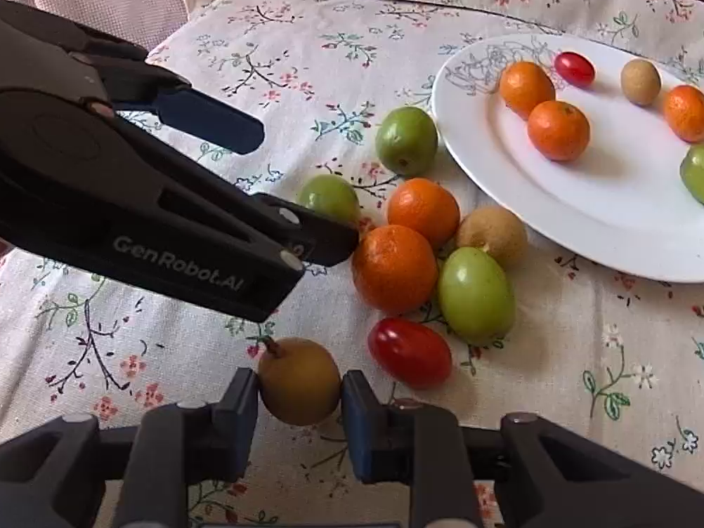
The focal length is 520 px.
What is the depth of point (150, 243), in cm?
10.9
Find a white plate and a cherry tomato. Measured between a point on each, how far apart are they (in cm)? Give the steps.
White plate: at (617, 206), depth ≈ 21.2 cm
Cherry tomato: at (410, 352), depth ≈ 16.9 cm
Gap in the image plane ≈ 12.6 cm
Depth gap = 21.2 - 16.9 = 4.3 cm
Straight-line distance = sqrt(gap in the image plane^2 + depth gap^2) = sqrt(12.6^2 + 4.3^2) = 13.3 cm
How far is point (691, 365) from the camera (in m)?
0.162
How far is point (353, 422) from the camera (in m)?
0.108
